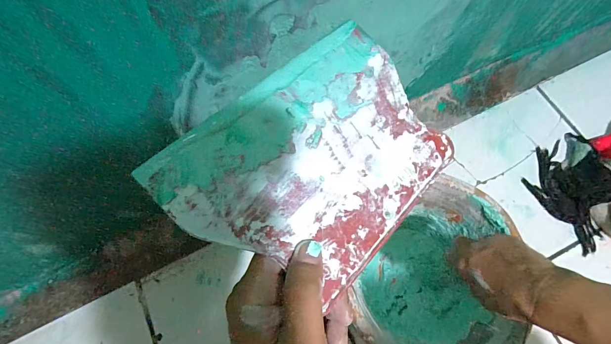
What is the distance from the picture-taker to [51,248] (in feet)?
1.75

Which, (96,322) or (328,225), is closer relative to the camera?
(328,225)

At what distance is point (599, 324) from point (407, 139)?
209mm

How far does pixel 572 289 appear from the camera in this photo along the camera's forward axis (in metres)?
0.28

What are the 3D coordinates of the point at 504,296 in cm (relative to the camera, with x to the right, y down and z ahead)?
(19.3, 12.0, 30.8)

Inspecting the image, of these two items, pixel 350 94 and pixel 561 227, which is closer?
pixel 350 94

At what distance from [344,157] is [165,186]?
120mm

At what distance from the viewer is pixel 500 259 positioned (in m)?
0.33

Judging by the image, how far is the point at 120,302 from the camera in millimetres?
570

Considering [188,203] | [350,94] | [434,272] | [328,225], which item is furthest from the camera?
[434,272]

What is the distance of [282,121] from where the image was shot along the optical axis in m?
0.22

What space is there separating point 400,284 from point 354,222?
390 mm

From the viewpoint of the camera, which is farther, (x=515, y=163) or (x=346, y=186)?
(x=515, y=163)

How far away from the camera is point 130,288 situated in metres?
0.58

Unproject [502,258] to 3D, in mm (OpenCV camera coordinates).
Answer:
(205, 90, 330)

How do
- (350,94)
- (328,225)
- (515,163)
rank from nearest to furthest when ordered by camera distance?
(328,225), (350,94), (515,163)

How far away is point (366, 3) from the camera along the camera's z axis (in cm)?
34.5

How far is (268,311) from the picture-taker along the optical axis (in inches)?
7.42

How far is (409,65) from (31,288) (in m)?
0.77

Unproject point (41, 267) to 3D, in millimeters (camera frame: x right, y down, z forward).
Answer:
(-457, 166, 551)

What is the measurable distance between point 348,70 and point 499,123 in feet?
1.85

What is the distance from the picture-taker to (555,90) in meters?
0.70

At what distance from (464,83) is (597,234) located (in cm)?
38.1
